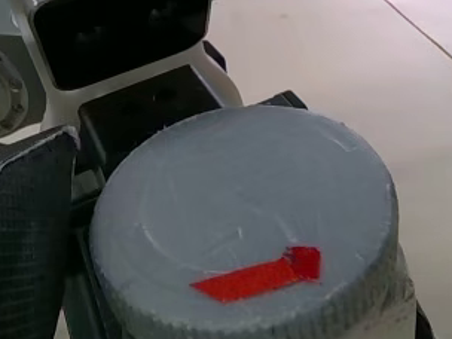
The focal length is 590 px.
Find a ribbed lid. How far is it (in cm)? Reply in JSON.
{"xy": [246, 234], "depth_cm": 8.3}
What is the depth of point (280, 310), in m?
0.073
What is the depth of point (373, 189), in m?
0.087
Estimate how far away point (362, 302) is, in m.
0.077
